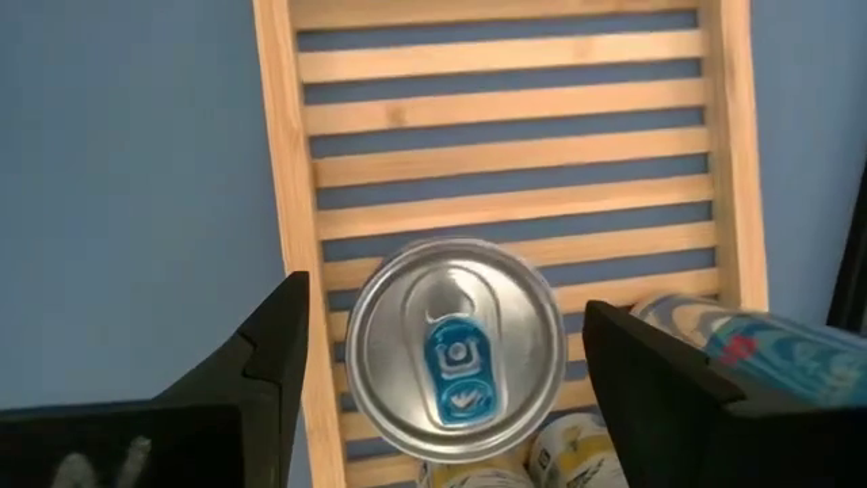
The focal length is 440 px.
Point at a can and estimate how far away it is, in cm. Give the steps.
Pixel: (455, 336)
Endpoints: (346, 351), (564, 351)
Size in the image = 564 - 346 = 218 px
Actual size ≈ 5.1 cm
Depth = focal length × actual size / size in the image = 440 × 5.1 / 218 = 10.3 cm
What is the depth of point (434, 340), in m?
0.102
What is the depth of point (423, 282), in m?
0.101
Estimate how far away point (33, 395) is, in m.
0.215
